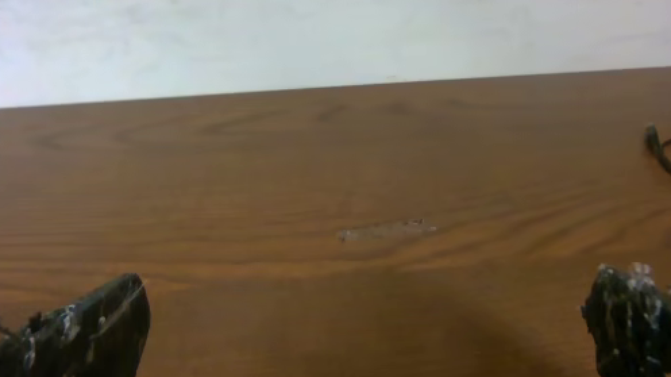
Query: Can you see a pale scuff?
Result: yep
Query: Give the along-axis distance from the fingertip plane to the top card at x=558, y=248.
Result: not in this picture
